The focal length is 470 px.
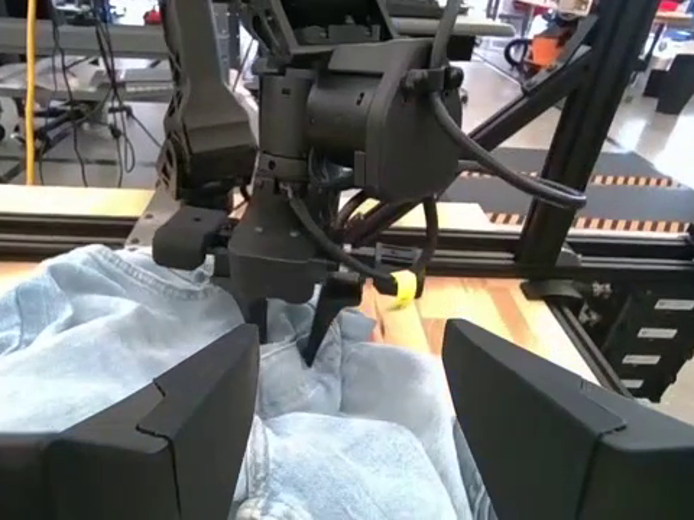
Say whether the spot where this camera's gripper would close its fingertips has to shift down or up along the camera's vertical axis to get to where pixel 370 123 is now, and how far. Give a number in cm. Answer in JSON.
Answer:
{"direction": "up", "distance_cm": 8.4}

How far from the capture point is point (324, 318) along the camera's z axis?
326 millimetres

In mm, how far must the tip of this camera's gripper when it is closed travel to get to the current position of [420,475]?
150

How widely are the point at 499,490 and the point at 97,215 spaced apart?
56.0 cm

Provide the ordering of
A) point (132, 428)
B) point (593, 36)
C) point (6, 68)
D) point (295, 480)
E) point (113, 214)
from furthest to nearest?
point (6, 68), point (113, 214), point (593, 36), point (295, 480), point (132, 428)

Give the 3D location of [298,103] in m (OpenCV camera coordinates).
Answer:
(-0.027, -0.085, 0.252)

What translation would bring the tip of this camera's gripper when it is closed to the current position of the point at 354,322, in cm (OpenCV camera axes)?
(0.4, 3.6, 30.9)

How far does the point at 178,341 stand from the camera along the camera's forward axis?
0.30 meters

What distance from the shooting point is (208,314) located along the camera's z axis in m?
0.33

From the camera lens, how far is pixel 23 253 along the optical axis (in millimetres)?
475

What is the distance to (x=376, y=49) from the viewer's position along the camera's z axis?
0.745 ft

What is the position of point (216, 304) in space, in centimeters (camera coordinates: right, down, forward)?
(-9.7, 3.3, 33.9)

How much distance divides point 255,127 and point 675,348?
55.8 cm

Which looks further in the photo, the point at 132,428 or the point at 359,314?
the point at 359,314

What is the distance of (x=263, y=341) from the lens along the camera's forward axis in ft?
1.10

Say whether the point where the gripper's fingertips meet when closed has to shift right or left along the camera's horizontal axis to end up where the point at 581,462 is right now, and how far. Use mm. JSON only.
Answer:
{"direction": "right", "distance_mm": 29}

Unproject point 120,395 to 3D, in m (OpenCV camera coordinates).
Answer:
(-0.122, 0.073, 0.242)

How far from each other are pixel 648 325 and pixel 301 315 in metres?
0.44

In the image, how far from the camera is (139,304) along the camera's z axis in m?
0.31

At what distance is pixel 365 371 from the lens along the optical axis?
1.097 feet

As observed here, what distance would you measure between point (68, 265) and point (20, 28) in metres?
2.09

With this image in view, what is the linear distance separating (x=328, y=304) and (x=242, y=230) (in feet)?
0.28

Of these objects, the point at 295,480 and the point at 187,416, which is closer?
the point at 187,416

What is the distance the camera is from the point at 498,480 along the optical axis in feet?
0.27

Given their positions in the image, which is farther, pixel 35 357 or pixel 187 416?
pixel 35 357

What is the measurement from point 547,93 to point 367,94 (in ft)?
0.94

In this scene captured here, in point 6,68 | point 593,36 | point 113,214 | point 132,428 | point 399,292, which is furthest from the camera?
point 6,68
